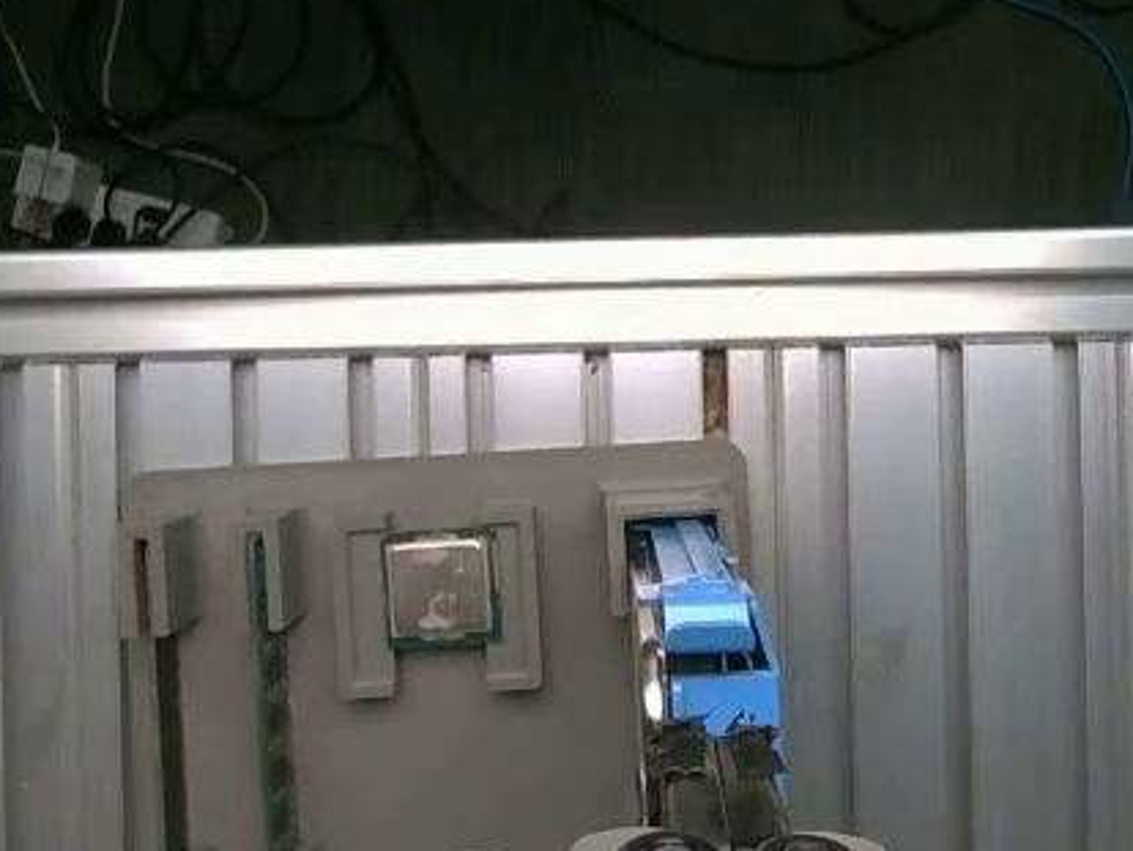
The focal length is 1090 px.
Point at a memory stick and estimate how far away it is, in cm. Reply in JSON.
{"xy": [264, 688], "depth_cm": 33.0}
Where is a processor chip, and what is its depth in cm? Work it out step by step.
Location: (439, 586)
Endpoints: (437, 533), (443, 648)
Apparent size = √((443 - 437)² + (648 - 533)²) = 115 px
Actual size ≈ 3.7 cm
Depth = focal length · actual size / apparent size = 1090 · 3.7 / 115 = 35.1 cm
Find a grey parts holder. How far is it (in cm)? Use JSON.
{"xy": [537, 770], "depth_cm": 35.2}
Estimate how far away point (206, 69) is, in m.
1.195
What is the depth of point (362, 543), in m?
0.345
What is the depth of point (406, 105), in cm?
118.6
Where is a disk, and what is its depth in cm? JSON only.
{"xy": [699, 622], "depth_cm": 20.0}
